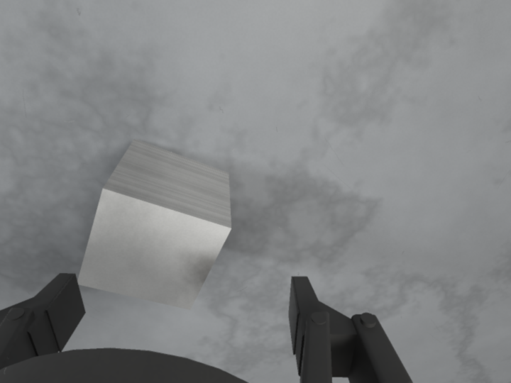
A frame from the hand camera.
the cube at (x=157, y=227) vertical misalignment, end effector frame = 1.4 cm up
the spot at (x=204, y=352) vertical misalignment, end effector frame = 15.1 cm down
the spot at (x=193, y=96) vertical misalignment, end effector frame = 6.1 cm up
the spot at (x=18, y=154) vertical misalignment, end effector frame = 3.2 cm up
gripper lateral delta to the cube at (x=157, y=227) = 1.6 cm to the left
